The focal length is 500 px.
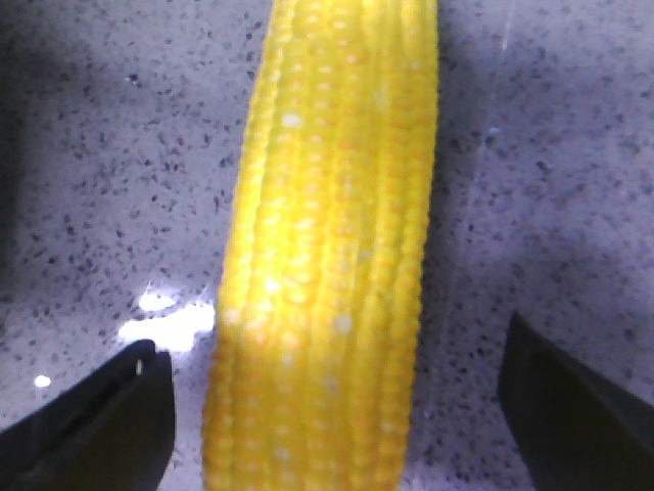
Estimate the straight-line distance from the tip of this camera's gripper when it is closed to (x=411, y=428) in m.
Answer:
0.05

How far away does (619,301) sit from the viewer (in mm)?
148

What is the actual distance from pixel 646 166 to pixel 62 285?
17.7 centimetres

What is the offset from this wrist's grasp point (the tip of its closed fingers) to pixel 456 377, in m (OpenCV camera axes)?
(0.036, 0.011, 0.033)

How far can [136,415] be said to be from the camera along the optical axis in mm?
98

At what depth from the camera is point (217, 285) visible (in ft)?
0.50

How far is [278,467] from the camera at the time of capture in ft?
0.34

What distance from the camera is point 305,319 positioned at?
10.4 cm

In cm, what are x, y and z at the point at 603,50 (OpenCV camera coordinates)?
(8.2, -5.4, 14.9)

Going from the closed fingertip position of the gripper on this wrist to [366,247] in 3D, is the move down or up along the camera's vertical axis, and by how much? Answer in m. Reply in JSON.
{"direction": "up", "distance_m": 0.029}

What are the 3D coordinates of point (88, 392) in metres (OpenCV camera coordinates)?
(-0.041, 0.028, 0.089)

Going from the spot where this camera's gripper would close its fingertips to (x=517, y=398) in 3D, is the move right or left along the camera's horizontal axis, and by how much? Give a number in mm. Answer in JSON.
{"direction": "right", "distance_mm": 38}

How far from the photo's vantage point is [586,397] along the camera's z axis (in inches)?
3.26

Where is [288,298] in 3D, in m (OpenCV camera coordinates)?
(-0.007, 0.013, 0.105)

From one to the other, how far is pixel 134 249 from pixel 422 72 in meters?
0.10

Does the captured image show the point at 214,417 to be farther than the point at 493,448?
No

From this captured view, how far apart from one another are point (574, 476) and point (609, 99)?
0.360 feet

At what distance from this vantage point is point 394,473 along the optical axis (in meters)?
0.11

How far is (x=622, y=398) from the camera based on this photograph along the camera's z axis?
0.08 m

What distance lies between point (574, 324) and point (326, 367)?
0.09 m

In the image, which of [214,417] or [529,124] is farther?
[529,124]

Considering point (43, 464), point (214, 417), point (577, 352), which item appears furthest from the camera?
point (577, 352)

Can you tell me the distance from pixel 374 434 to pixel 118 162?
4.25 inches

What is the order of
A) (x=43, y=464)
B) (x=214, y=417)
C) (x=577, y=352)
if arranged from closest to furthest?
1. (x=43, y=464)
2. (x=214, y=417)
3. (x=577, y=352)

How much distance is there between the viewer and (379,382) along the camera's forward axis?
0.358 ft

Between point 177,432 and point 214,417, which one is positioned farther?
point 177,432
